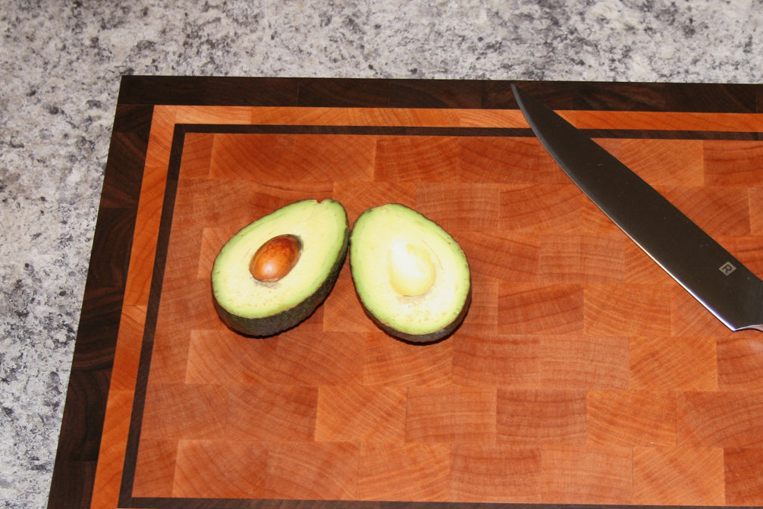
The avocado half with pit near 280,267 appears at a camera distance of 27.9 in.
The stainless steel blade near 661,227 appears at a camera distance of 30.0 in.
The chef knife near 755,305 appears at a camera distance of 29.2 in.
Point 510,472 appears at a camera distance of 28.4 in.
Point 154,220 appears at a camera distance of 30.4 in.
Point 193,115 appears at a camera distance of 31.4 in.
